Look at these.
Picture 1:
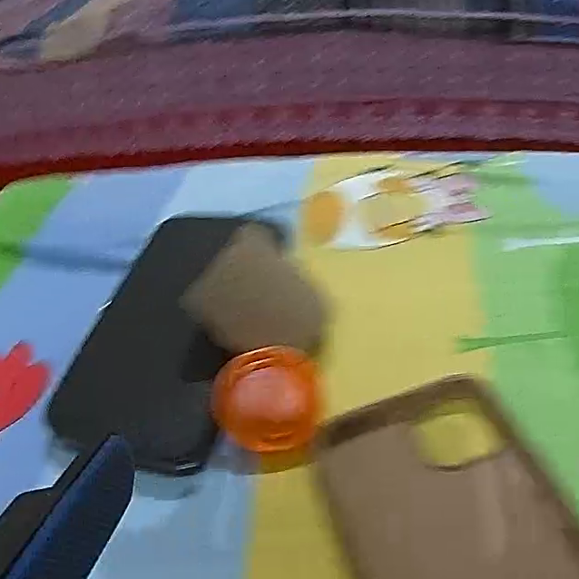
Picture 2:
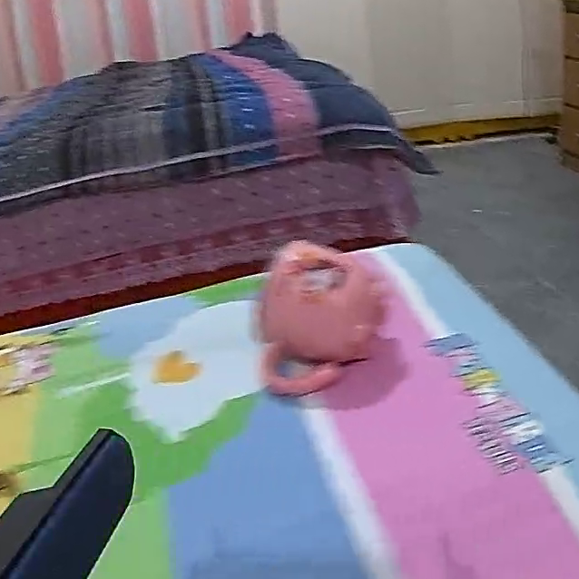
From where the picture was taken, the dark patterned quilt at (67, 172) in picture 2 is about 39.1 in away.
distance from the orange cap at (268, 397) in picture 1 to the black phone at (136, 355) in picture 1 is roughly 2.8 in
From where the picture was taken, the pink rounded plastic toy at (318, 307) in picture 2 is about 14.0 in away.
